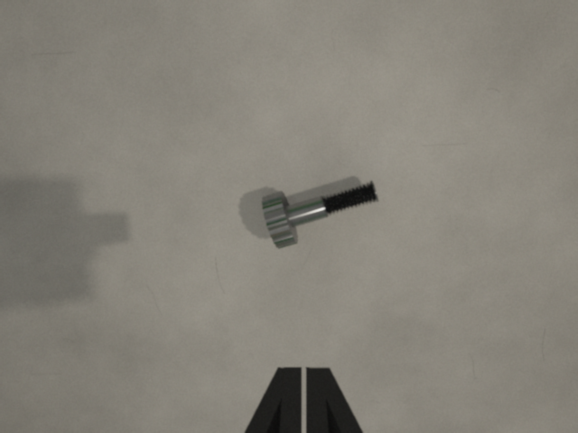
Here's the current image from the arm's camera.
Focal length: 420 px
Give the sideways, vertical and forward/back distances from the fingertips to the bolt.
0.2 cm right, 0.6 cm up and 10.6 cm forward.
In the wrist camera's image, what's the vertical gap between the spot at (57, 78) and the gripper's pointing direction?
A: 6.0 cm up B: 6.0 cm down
A
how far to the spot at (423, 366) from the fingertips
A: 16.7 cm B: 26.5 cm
A
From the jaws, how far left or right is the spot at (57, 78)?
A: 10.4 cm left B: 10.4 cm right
A
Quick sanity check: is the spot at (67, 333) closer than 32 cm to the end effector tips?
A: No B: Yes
B
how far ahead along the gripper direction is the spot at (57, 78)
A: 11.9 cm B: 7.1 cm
A
